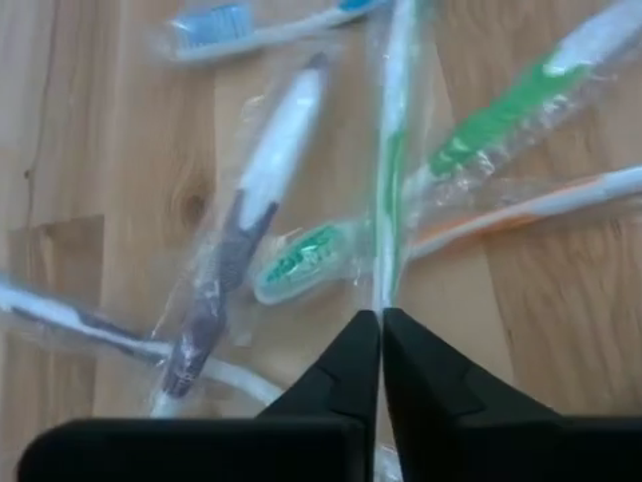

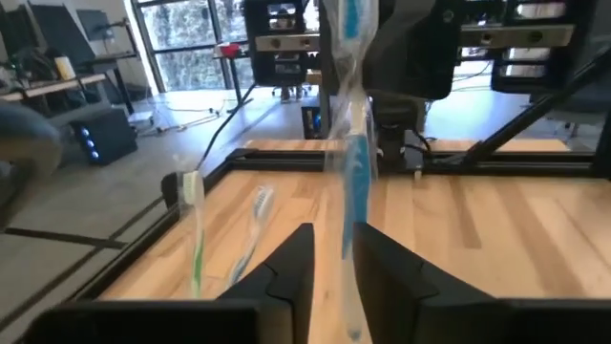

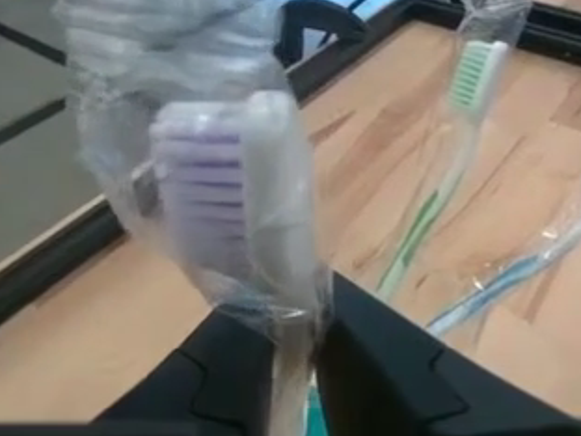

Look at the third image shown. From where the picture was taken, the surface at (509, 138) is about 19.8 in away.
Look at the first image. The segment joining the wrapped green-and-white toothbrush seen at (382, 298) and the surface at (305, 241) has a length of 1.2 in.
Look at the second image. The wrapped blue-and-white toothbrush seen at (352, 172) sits 4.6 in from the camera.
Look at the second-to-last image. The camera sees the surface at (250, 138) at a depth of 133.7 in.
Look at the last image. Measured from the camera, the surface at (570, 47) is 23.2 in away.
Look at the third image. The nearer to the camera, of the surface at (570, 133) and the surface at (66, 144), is the surface at (570, 133).
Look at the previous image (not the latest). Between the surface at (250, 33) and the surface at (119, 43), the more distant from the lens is the surface at (119, 43).
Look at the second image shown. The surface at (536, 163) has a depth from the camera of 22.3 in.
